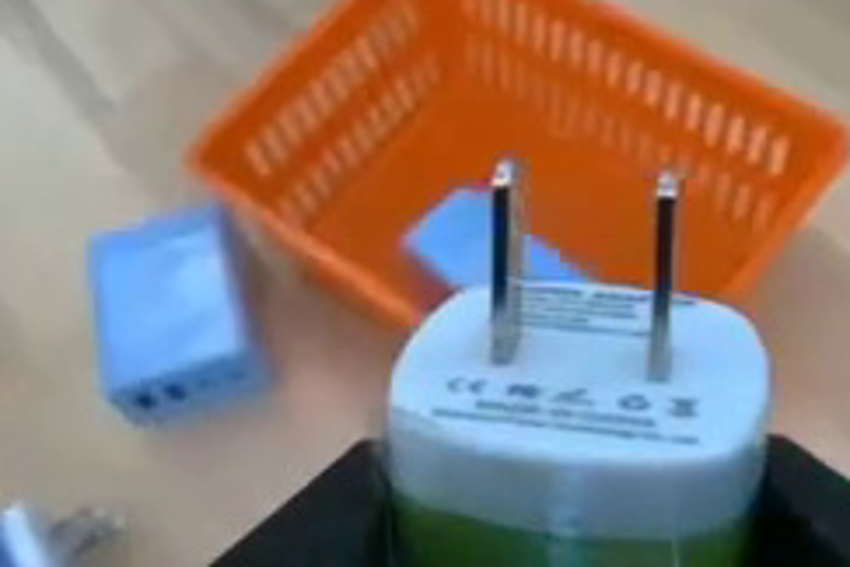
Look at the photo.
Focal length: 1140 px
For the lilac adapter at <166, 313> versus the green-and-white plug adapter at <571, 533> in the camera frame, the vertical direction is up.
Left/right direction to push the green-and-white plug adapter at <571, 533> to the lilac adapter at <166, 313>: left.
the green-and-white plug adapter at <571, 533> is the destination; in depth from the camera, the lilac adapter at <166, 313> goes closer
